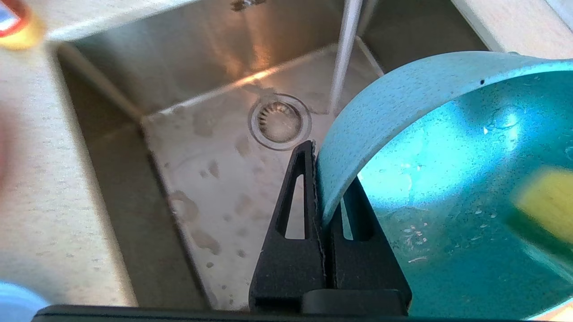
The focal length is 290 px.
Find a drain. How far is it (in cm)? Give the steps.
Pixel: (279, 116)
Edge pixels: (249, 122), (310, 122)
Size in pixels = 310 - 249 = 61 px
Real size ≈ 11.7 cm
Distance = focal length * real size / size in pixels = 290 * 11.7 / 61 = 55.6 cm
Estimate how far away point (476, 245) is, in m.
0.143
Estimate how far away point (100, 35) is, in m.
0.347
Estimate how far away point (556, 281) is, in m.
0.118
